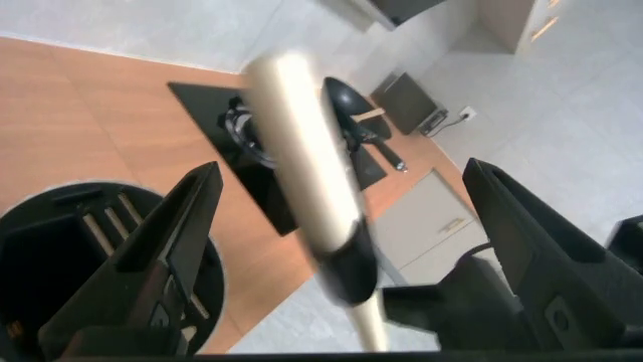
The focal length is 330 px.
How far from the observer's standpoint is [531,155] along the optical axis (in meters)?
1.737

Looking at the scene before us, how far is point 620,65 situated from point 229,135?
187.2cm

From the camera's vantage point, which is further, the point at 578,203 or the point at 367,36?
the point at 578,203

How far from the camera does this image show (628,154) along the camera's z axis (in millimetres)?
1579

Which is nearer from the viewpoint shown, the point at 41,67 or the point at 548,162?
the point at 41,67

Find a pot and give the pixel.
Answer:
[257, 145]

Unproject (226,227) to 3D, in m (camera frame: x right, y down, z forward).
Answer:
(-0.161, 0.074, 0.561)

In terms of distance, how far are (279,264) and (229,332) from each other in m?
0.173

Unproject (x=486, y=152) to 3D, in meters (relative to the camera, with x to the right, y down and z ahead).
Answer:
(0.946, -0.185, 1.833)

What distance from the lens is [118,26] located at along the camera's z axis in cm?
62.6

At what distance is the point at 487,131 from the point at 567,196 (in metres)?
0.533

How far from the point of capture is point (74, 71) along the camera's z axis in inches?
21.54

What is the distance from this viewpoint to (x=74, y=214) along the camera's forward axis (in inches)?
8.16

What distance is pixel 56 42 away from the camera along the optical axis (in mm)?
560

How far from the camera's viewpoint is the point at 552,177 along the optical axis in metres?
1.717

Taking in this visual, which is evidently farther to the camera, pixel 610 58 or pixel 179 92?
pixel 610 58

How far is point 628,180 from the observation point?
1.597 m

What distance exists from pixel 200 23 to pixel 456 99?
1537 millimetres
